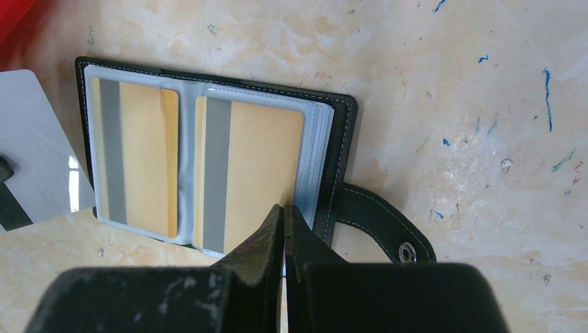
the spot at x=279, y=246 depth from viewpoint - 3.8 in
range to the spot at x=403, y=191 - 5.6 in
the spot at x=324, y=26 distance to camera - 5.2 in
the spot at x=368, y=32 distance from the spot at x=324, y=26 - 0.8 in
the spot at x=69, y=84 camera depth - 7.2 in
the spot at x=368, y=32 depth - 5.1 in
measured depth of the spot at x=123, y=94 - 6.2 in
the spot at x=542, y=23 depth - 4.4 in
